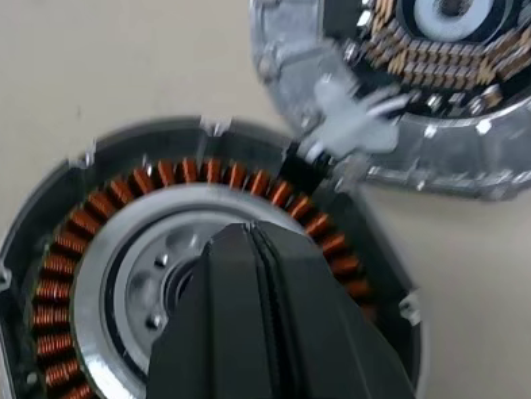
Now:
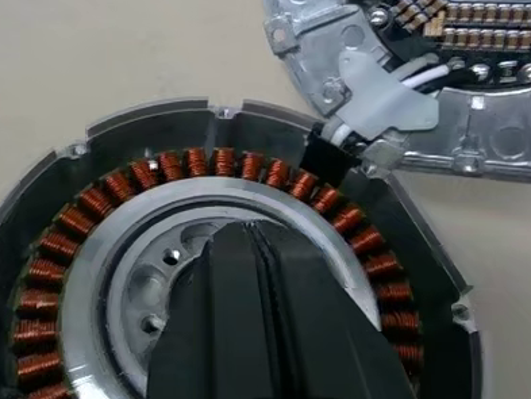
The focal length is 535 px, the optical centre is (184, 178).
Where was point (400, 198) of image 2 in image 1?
[363, 209]
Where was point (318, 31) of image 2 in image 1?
[298, 63]
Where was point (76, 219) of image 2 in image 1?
[84, 220]
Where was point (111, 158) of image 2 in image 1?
[113, 165]
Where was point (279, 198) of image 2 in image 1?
[260, 204]
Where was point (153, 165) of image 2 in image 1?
[150, 171]
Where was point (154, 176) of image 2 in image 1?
[151, 182]
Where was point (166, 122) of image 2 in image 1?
[164, 136]
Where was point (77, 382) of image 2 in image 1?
[87, 359]
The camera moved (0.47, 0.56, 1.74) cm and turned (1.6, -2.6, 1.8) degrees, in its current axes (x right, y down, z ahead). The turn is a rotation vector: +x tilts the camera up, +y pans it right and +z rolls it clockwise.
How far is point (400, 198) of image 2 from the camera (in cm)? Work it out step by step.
Same point in image 1: (363, 209)
Lens distortion: small
Without the rotation = (363, 209) rotated by (-1.6, 2.6, -1.8) degrees = (392, 219)
Disparity in y = 219 - 198 = 21 px
Pixels from centre = 219 - 178 = 41 px
Depth = (focal length · move down - pixels from centre · move ahead) / disparity = (535 · 0.56 - 41 · 1.74) / 21 = (299.6 - 71.34) / 21 = 228.26 / 21 = 10.9 cm
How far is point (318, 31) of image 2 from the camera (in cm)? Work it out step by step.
Same point in image 1: (298, 63)
Lens distortion: small
Without the rotation = (298, 63) rotated by (-1.6, 2.6, -1.8) degrees = (319, 73)
Disparity in y = 73 - 31 = 42 px
Pixels from centre = 73 - 178 = -105 px
Depth = (focal length · move down - pixels from centre · move ahead) / disparity = (535 · 0.56 - (-105) · 1.74) / 42 = (299.6 - (-182.7)) / 42 = 482.3 / 42 = 11.5 cm
